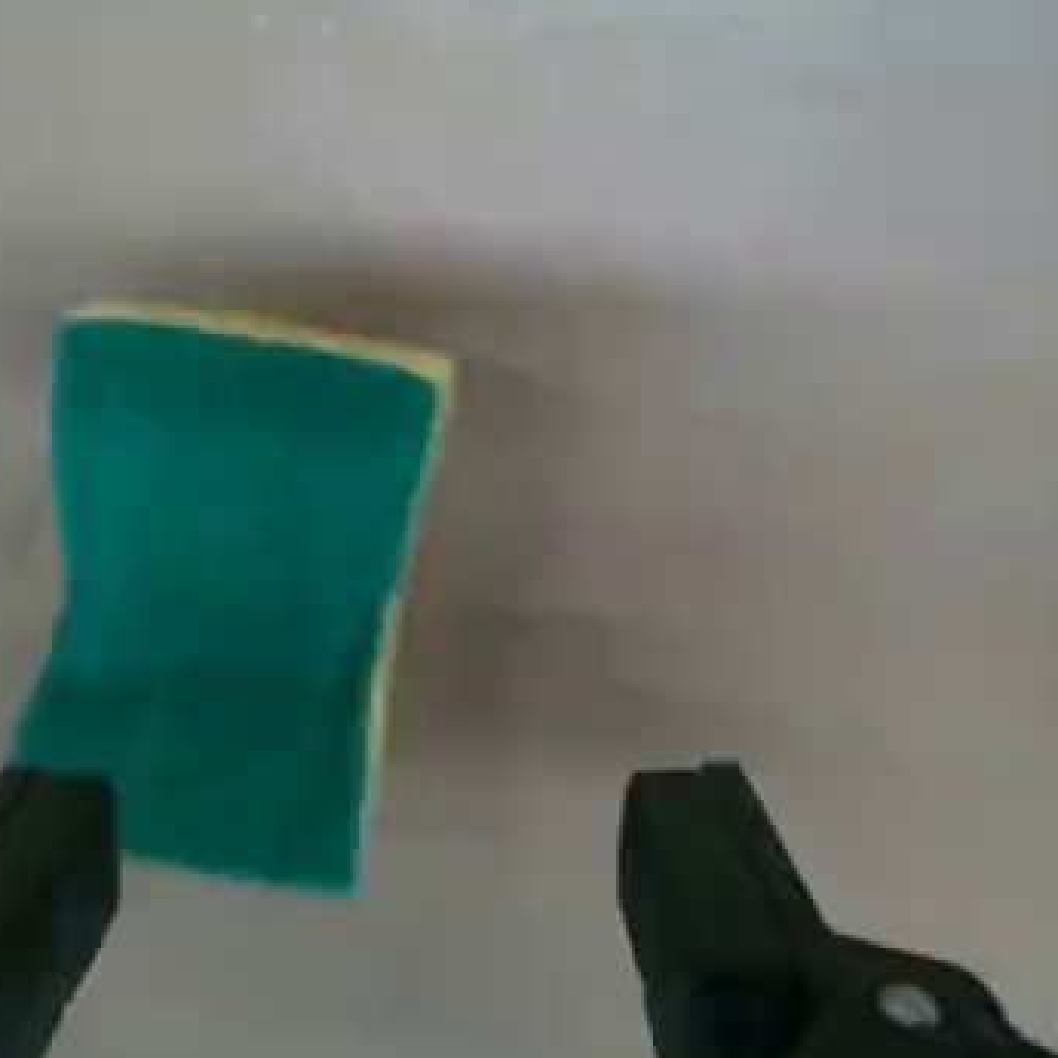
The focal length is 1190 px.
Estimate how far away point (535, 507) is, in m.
0.240
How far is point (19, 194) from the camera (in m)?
0.229
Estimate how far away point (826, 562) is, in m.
0.241
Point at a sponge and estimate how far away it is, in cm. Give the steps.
Pixel: (243, 455)
Opposite edges: (65, 562), (393, 625)
Size in the image = √((393 - 65)² + (625 - 562)²) = 334 px
Physical size ≈ 6.2 cm
Distance = focal length · physical size / size in the image = 1190 · 6.2 / 334 = 22.1 cm
